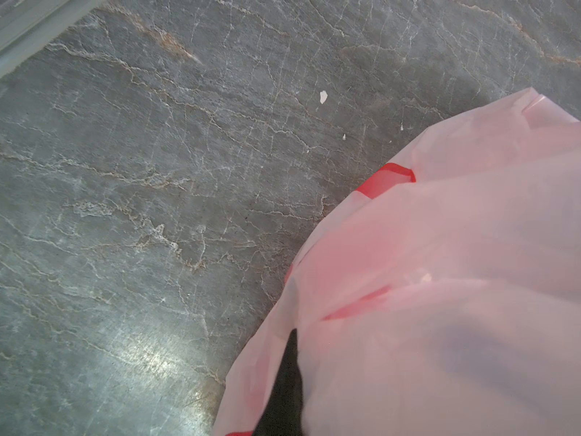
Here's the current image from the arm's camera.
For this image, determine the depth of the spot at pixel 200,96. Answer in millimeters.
Approximately 174 mm

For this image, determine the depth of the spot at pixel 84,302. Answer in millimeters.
Approximately 155 mm

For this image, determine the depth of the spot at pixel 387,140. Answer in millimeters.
Approximately 195 mm

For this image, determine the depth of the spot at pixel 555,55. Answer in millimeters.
Approximately 236 mm

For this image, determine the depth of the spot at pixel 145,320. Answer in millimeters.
Approximately 159 mm

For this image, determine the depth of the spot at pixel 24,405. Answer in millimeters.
Approximately 148 mm

